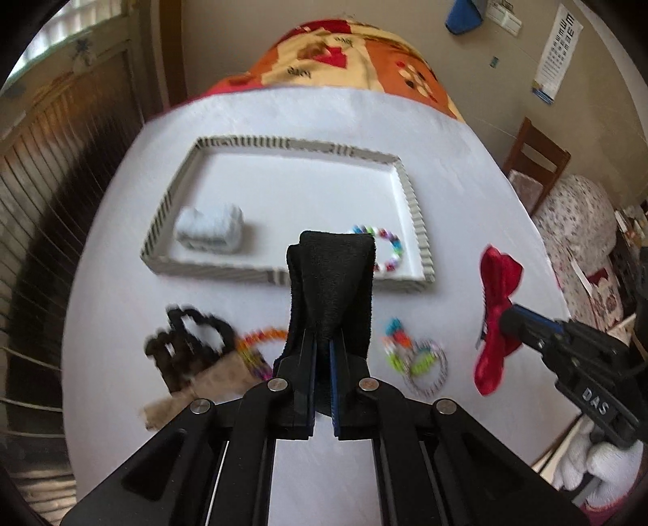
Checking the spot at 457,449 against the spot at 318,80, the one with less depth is the spot at 457,449.
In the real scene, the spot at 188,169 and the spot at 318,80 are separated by thirty-three centimetres, point to point.
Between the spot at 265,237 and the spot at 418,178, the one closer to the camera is the spot at 265,237.
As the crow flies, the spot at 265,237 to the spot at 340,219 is ten centimetres.
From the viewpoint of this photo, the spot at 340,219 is thirty-three centimetres away.
